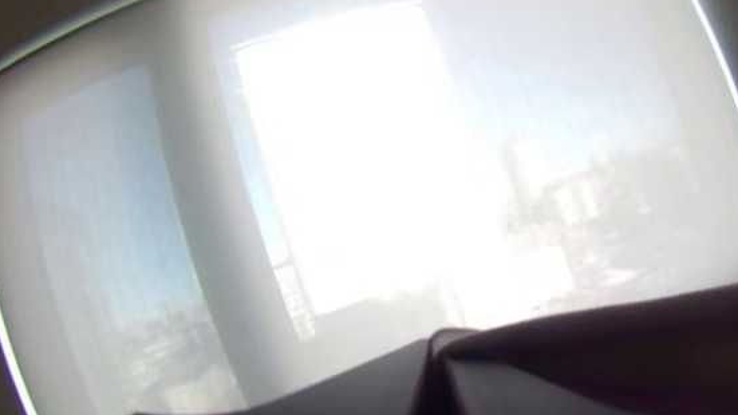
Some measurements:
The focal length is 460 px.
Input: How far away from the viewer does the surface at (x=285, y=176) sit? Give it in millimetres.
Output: 839
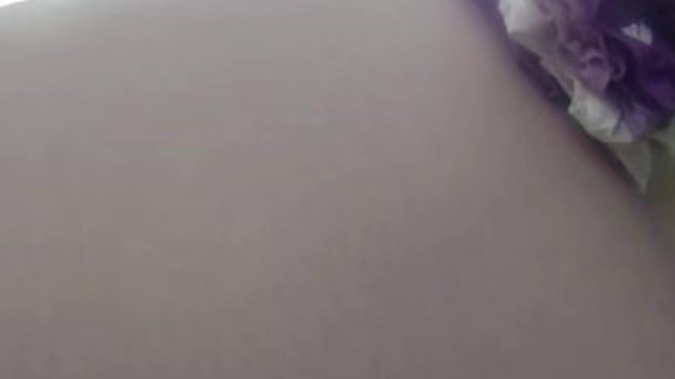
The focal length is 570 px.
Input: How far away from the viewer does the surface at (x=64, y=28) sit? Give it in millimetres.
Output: 365
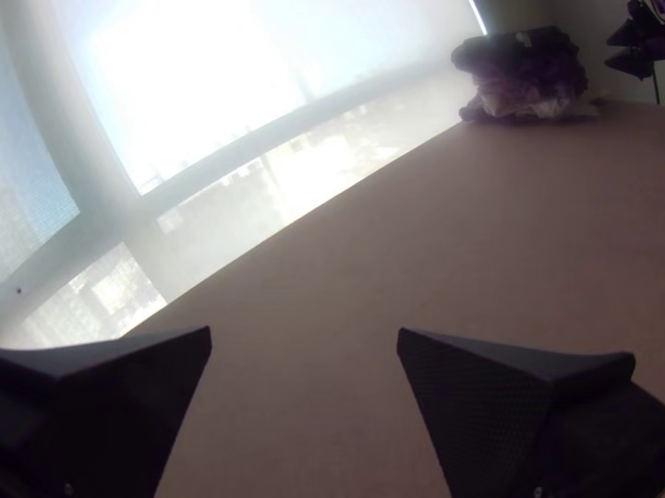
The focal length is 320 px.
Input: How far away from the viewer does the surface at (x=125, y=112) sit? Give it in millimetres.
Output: 509
